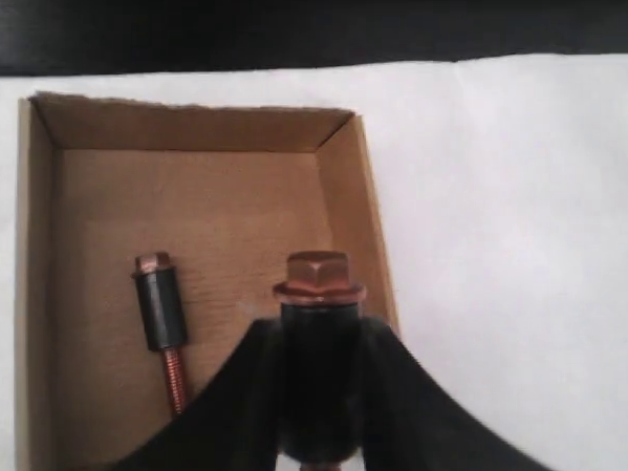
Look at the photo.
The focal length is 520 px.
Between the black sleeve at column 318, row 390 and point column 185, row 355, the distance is 176 mm.
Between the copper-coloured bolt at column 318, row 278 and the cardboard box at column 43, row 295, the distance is 185 mm.
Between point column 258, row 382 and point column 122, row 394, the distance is 188 mm.
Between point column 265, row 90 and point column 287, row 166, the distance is 54 mm.
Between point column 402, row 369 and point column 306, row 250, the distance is 213 mm.
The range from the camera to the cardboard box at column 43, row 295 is 240 mm.
